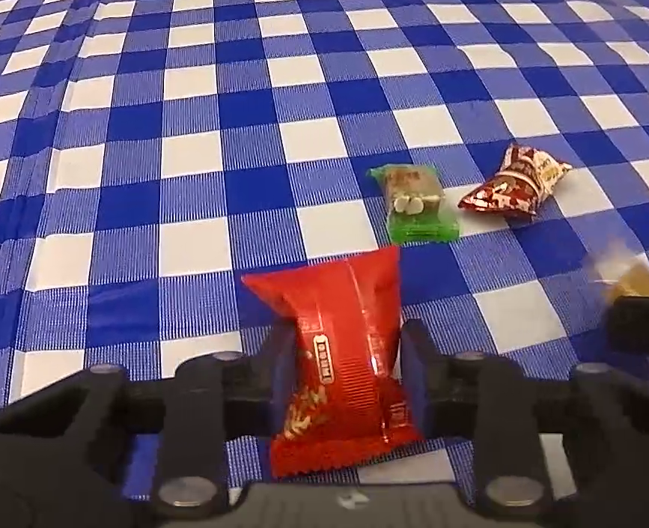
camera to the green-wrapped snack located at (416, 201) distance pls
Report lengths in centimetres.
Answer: approximately 21.5 cm
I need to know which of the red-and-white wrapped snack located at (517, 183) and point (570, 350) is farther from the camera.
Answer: the red-and-white wrapped snack located at (517, 183)
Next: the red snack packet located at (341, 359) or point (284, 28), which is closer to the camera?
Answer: the red snack packet located at (341, 359)
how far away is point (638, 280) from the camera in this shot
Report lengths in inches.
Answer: approximately 6.7 in
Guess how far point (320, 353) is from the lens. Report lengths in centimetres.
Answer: approximately 14.6 cm
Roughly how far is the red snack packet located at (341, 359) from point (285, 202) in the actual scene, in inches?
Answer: approximately 4.0 in
